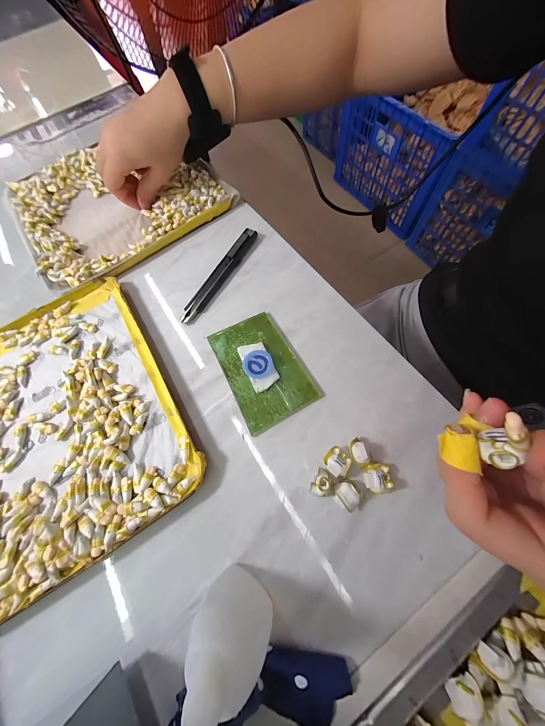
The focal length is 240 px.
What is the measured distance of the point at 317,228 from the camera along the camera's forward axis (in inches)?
46.94

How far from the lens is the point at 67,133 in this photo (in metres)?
0.390

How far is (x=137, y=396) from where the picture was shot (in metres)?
0.221

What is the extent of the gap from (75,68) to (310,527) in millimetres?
1002

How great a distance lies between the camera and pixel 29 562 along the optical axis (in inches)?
6.72

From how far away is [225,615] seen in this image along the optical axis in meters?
0.129

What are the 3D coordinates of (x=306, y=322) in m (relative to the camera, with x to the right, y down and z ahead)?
(0.034, -0.040, 0.239)

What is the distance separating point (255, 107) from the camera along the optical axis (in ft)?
0.881

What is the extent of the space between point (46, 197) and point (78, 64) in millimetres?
540

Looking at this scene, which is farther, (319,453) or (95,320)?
(95,320)

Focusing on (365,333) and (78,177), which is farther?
(78,177)

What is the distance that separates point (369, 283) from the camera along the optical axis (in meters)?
1.285

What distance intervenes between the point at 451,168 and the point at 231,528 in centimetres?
125.4

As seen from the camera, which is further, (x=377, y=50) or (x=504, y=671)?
(x=377, y=50)

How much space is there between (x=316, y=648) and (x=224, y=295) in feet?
0.947

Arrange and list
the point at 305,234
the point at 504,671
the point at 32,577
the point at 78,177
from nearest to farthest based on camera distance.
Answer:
the point at 504,671 < the point at 32,577 < the point at 78,177 < the point at 305,234

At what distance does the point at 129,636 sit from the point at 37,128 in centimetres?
67.7

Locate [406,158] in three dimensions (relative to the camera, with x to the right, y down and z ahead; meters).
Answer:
(0.577, -0.881, 1.027)

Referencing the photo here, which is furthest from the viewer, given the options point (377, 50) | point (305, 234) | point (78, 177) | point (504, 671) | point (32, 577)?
point (305, 234)

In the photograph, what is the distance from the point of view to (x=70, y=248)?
285 mm

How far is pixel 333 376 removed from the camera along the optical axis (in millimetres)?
218

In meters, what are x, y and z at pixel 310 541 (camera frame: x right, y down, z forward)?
(0.028, 0.131, 0.175)

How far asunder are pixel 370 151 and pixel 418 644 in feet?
5.113
